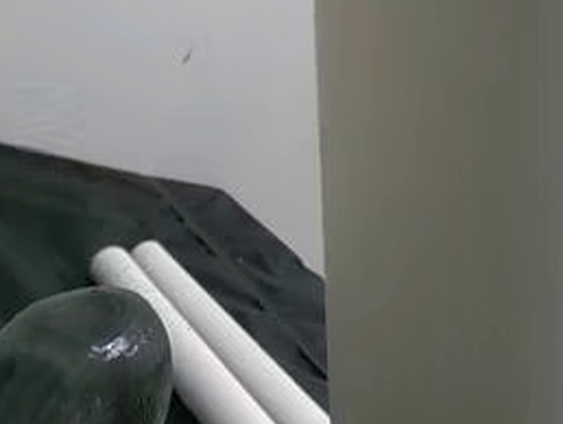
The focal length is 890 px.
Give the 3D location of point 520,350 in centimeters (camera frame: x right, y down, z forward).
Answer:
(1.5, 0.9, 5.5)

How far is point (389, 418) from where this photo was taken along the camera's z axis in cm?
6.3

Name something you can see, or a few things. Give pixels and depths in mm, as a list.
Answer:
- leg [557,258]: 53 mm

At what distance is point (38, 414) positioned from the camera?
0.229 ft

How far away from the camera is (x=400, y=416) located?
6.2cm

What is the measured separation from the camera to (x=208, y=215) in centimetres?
70.2

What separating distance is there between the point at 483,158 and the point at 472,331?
0.44 inches

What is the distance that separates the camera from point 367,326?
0.064m

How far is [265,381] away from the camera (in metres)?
0.463

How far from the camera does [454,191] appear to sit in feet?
0.184

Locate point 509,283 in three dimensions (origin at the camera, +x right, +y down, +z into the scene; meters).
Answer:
(0.014, 0.004, 0.055)

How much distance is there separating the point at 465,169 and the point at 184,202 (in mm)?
650

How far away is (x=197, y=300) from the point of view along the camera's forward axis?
1.659 ft
